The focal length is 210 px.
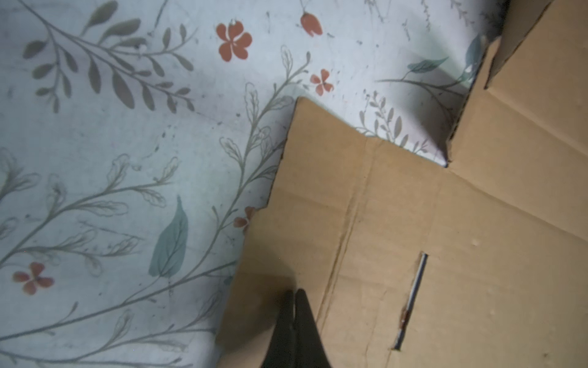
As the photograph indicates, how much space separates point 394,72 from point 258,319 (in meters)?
0.143

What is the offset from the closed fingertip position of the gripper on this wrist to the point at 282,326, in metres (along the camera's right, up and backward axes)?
(-0.003, 0.005, 0.022)

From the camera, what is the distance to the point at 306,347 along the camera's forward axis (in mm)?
63

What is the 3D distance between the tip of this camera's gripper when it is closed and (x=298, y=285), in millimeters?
15

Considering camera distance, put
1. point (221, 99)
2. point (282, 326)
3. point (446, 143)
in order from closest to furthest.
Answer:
1. point (282, 326)
2. point (221, 99)
3. point (446, 143)

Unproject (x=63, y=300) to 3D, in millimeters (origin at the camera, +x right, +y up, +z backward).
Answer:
(-96, -45, -86)

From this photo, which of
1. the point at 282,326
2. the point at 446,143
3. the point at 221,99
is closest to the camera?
the point at 282,326

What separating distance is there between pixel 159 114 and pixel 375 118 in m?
0.107

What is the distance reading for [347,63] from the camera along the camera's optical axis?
4.27 inches

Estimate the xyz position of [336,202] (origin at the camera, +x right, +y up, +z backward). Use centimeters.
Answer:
(2.2, -0.9, -11.1)

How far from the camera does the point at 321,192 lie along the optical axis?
10.8 centimetres

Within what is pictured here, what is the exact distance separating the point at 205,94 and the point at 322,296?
11.1cm

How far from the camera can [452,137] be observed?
0.393ft

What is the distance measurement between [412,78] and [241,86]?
0.096 metres

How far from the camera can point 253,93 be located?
0.098 metres

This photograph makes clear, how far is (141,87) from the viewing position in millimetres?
87

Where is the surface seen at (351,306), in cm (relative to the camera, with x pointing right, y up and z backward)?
(3.2, -6.4, -11.6)

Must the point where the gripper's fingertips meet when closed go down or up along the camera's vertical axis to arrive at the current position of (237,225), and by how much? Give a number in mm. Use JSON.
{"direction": "up", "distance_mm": 32}

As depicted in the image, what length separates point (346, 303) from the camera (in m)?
0.115

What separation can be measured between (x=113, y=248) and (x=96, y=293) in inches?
0.76

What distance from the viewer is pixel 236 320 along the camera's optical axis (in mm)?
102

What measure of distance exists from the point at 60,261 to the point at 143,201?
38 mm

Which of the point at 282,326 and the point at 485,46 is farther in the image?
the point at 485,46

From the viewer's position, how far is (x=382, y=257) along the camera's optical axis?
11.8cm

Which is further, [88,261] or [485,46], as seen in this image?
[485,46]

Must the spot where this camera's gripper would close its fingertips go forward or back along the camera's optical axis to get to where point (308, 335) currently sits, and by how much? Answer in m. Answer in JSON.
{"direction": "back", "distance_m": 0.026}
